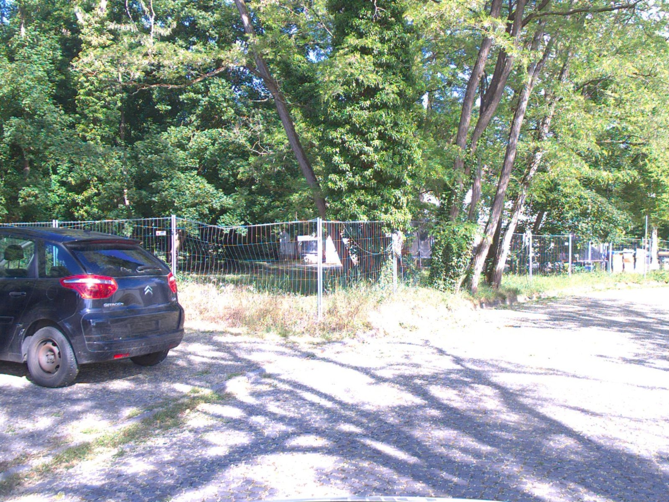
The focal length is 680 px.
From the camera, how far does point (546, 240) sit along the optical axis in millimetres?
30148

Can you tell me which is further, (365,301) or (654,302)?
(654,302)

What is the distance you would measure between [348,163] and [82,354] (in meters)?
8.67

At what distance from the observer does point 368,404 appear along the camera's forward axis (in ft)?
22.2

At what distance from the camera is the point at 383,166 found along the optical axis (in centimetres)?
1474

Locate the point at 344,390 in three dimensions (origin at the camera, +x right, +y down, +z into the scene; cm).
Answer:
(11, 146, 737)

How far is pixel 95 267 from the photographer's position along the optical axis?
7.50 meters

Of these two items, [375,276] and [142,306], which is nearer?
[142,306]

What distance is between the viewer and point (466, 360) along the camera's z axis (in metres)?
9.44

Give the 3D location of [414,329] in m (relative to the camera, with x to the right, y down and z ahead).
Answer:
(1.58, 1.48, 13.27)

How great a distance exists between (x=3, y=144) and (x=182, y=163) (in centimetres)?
746

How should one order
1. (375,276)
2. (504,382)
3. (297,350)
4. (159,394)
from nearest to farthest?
(159,394), (504,382), (297,350), (375,276)

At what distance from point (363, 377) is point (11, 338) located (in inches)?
158

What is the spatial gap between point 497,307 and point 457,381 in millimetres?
11373

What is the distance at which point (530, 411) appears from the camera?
6589 mm

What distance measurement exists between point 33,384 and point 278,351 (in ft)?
12.5

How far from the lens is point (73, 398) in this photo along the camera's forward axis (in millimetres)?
6946

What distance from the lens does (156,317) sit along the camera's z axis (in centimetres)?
783

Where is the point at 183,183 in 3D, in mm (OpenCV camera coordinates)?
(-6776, -2903, 30472)

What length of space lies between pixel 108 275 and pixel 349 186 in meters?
8.37

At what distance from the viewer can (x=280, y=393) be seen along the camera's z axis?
734cm

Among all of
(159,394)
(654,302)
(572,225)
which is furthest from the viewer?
(572,225)
